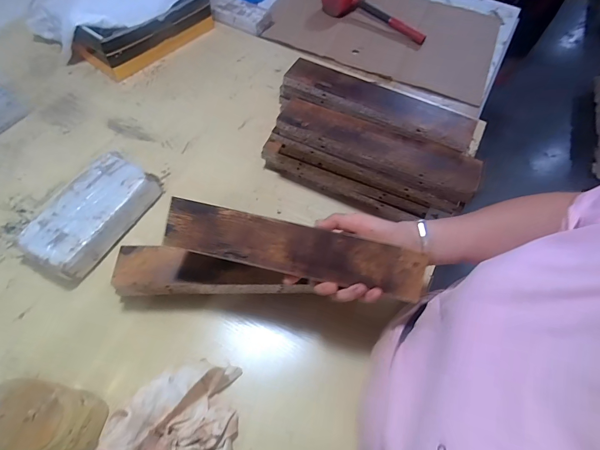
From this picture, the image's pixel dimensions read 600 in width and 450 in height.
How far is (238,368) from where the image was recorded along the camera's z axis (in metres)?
0.477

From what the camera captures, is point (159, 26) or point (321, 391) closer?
point (321, 391)

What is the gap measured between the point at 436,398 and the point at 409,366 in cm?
5.8

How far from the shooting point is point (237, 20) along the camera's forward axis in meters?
0.907

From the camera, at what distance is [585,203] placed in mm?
338

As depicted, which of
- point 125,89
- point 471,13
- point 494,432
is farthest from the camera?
point 471,13

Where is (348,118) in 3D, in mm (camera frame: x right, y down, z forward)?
(77, -169, 532)

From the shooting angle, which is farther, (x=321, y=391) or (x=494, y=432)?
(x=321, y=391)

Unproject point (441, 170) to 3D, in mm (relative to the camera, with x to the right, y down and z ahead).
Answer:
(202, -78, 479)

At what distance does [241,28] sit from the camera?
90.3cm

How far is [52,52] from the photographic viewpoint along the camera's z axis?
2.720 feet

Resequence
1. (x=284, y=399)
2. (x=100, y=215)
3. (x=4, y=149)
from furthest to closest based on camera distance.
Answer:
1. (x=4, y=149)
2. (x=100, y=215)
3. (x=284, y=399)

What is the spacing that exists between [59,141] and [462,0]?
47.49 inches

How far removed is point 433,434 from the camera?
0.814 feet

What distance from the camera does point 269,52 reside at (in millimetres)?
867

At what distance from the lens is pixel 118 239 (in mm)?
560

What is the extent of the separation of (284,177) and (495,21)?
0.906 m

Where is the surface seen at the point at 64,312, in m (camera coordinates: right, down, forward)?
(-0.364, 0.136, 0.516)

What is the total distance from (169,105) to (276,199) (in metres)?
0.355

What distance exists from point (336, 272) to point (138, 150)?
51.5cm

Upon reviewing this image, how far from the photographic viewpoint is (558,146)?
2064 millimetres

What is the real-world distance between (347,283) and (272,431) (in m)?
0.238

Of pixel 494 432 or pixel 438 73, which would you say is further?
pixel 438 73
